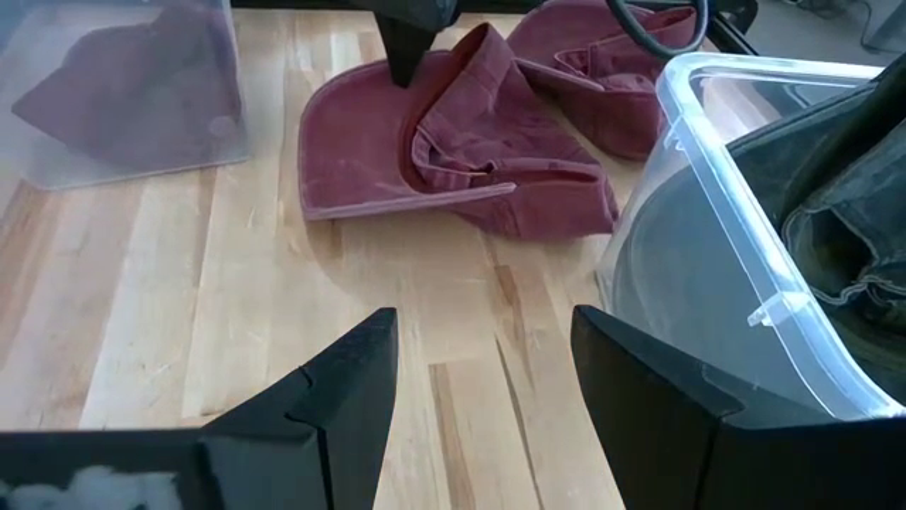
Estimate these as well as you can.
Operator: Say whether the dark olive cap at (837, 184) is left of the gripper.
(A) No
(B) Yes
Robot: (A)
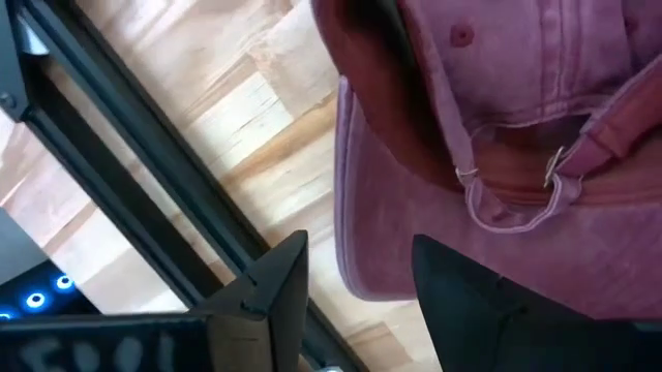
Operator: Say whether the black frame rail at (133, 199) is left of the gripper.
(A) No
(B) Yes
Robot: (B)
